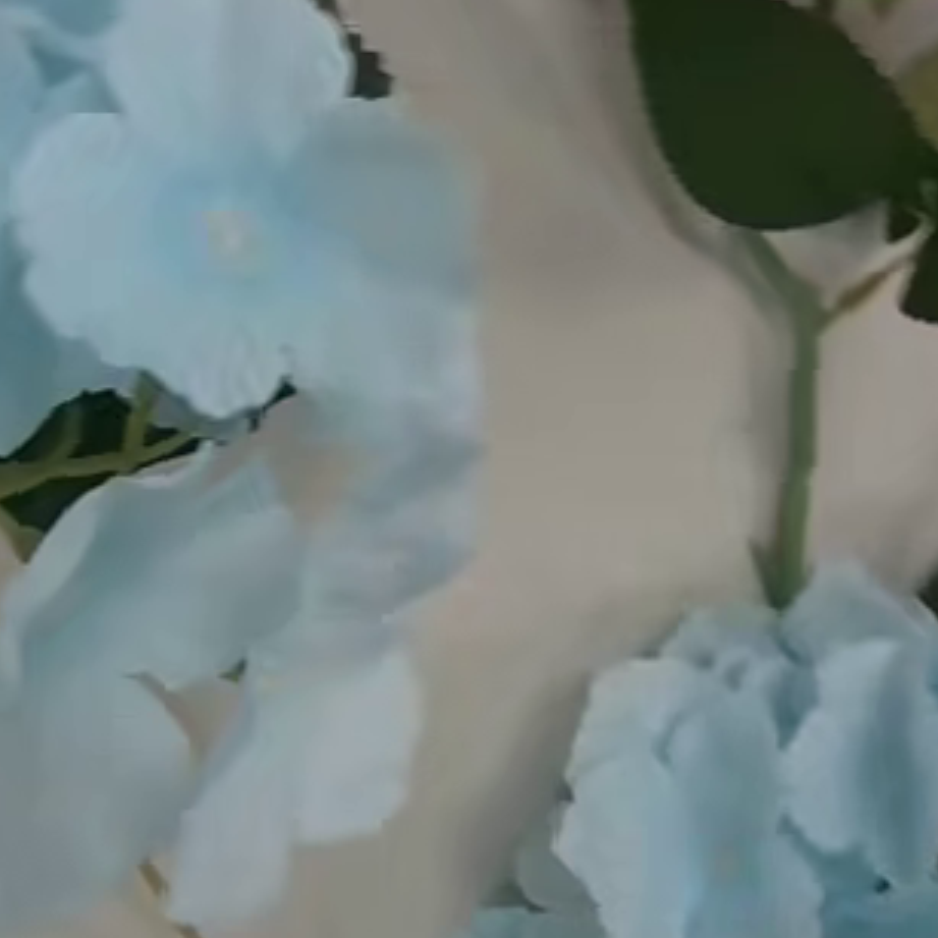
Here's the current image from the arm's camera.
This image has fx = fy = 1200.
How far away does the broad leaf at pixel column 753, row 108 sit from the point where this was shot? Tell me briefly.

0.210 meters from the camera.

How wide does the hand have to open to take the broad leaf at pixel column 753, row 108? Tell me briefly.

Around 0.058 meters across.

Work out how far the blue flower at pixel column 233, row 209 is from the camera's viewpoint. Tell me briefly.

Roughly 0.123 meters.

